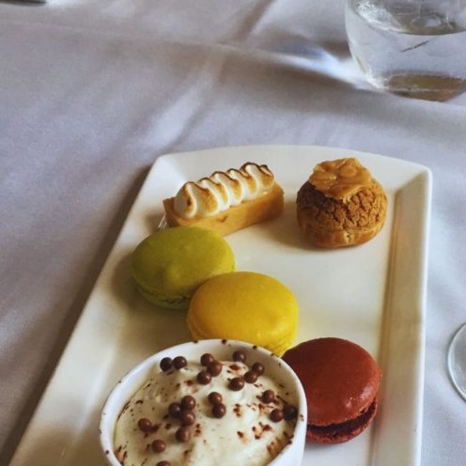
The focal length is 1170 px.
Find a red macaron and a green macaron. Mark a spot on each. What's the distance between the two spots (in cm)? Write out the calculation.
Red macaron: at (335, 387), depth ≈ 40.6 cm
Green macaron: at (178, 264), depth ≈ 45.6 cm
Difference in the image plane ≈ 7.7 cm
Depth difference = 45.6 − 40.6 = 5.0 cm
Distance = √(difference in the image plane² + depth difference²) = √(7.7² + 5.0²) = 9.2 cm
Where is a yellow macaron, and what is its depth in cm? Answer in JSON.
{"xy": [244, 310], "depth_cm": 44.0}
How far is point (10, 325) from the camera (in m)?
0.46
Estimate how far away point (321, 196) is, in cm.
48.8
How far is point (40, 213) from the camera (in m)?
0.51
